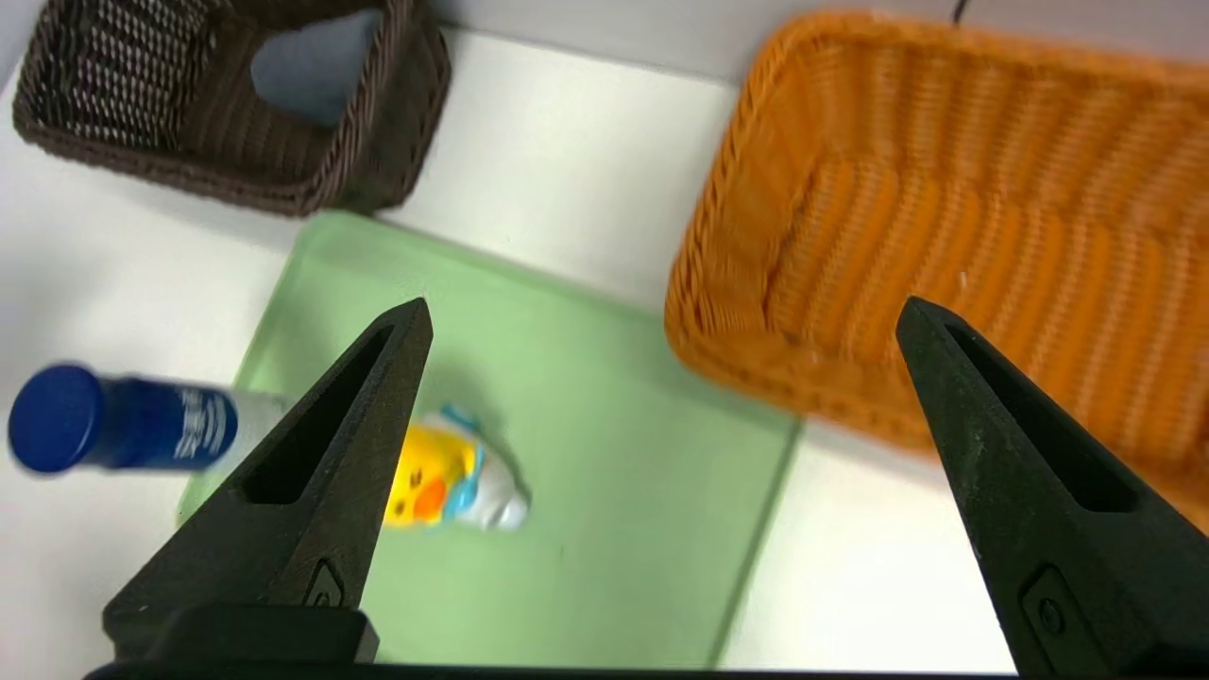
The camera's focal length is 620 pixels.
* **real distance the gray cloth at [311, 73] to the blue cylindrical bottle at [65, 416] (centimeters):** 25.6
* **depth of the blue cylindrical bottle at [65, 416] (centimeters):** 25.9
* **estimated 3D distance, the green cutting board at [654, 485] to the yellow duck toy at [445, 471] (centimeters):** 12.7
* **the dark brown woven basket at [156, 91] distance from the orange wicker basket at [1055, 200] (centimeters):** 64.3
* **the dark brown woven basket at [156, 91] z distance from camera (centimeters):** 49.1
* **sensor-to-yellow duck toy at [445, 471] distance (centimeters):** 30.5
